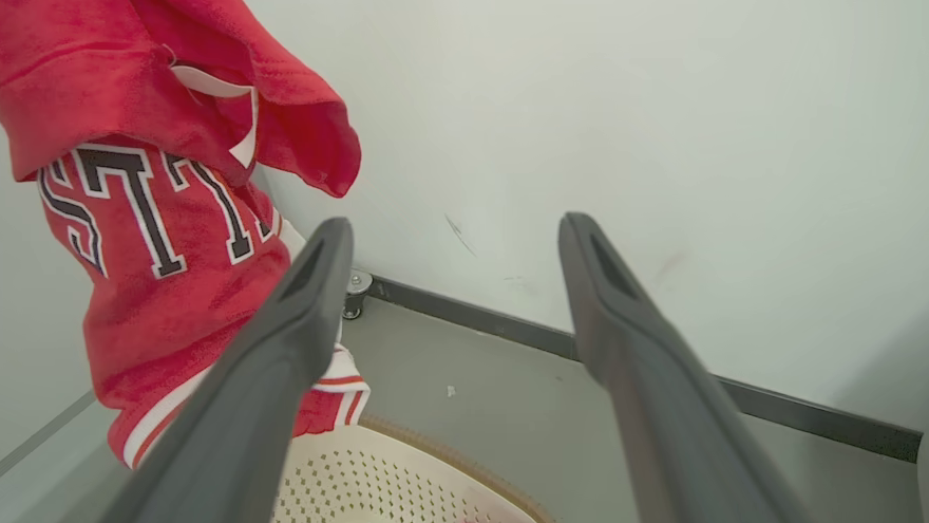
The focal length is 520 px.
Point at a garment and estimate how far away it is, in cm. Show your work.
Position in the image: (148, 92)
Edges: (14, 172), (304, 66)
Size in the image = √((304 - 14)² + (172 - 66)²) = 309 px
True size ≈ 11.5 cm
Distance from the camera = focal length × true size / size in the image = 520 × 11.5 / 309 = 19.4 cm
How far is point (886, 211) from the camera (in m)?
0.429
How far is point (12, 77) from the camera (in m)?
0.175
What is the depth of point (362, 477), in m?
0.555
